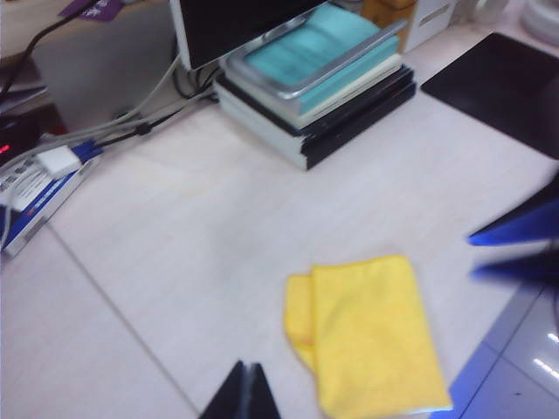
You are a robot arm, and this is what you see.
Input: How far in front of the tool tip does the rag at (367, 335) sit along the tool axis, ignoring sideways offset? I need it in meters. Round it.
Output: 0.25 meters
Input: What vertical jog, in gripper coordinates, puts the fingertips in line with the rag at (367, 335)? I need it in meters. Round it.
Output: down: 0.25 meters
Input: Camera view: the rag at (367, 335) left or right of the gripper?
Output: right
